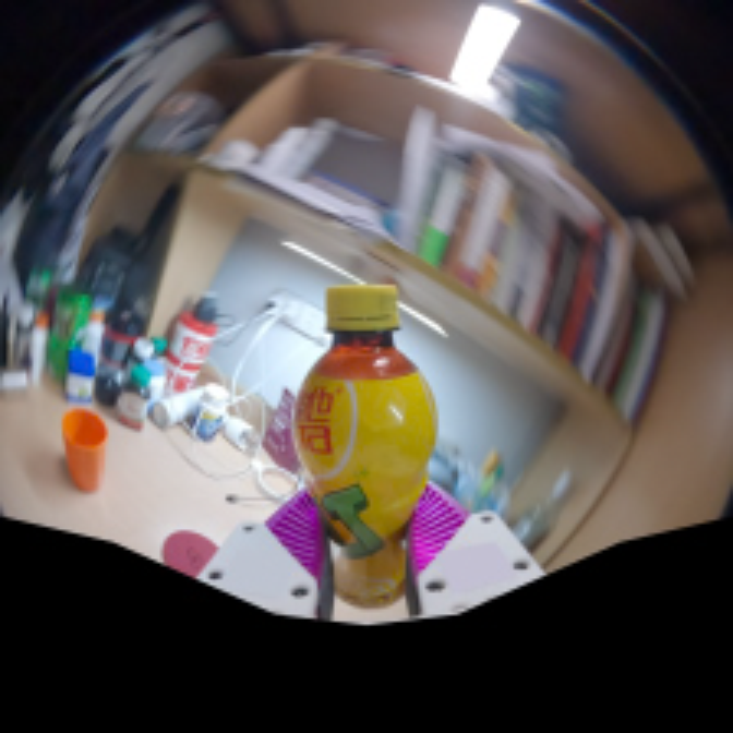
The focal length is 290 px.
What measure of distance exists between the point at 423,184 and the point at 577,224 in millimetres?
307

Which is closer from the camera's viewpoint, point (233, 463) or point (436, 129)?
point (436, 129)

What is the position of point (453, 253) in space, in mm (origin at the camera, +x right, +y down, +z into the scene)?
(126, -166, 391)

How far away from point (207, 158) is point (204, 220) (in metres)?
0.149

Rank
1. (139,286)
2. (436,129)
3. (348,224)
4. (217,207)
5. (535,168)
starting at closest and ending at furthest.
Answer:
1. (348,224)
2. (535,168)
3. (436,129)
4. (217,207)
5. (139,286)

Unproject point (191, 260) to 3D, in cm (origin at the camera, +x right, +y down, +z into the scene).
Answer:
(-38.0, -22.5, 49.7)

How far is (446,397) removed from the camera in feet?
2.375

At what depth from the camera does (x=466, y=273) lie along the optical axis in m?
0.382

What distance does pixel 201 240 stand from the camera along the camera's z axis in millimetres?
489

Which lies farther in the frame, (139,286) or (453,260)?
(139,286)

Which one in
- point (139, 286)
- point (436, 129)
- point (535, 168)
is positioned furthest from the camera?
point (139, 286)

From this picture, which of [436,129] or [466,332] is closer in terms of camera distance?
[436,129]

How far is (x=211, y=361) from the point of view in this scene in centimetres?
71.0

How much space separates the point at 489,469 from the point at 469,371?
0.306 meters

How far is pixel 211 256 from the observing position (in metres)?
0.561

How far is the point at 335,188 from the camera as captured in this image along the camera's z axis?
556 millimetres

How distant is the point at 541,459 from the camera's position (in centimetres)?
67.1

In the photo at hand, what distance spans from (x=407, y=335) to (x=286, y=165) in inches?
19.26

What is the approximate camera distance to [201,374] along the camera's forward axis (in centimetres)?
63.7

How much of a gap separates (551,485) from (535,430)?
0.192m

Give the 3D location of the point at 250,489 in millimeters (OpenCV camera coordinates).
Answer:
(-212, 223, 448)

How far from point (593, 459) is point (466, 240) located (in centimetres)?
55.5

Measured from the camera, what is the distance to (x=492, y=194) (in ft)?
1.204
